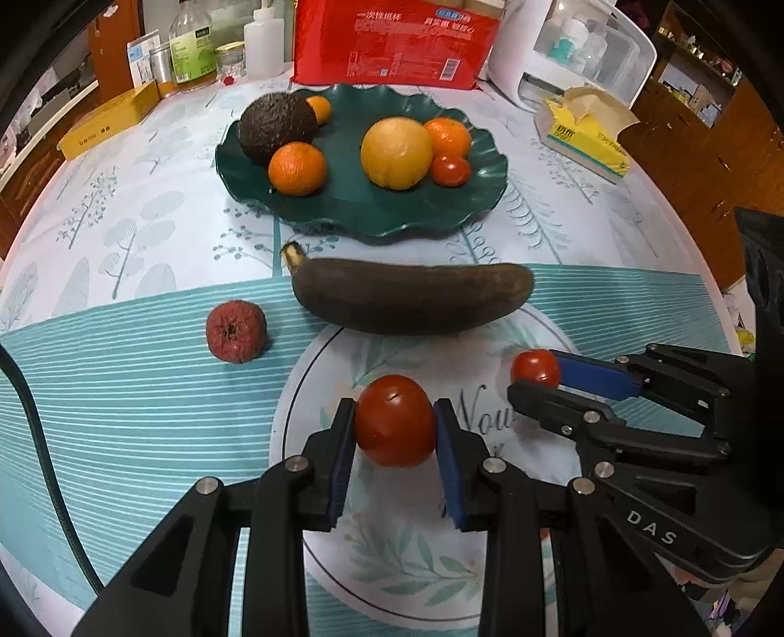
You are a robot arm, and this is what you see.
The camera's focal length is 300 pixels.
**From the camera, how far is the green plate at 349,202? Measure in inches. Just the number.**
7.6

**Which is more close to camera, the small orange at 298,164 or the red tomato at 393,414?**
red tomato

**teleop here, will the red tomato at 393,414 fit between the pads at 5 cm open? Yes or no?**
yes

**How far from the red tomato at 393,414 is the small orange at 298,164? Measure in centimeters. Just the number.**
15.7

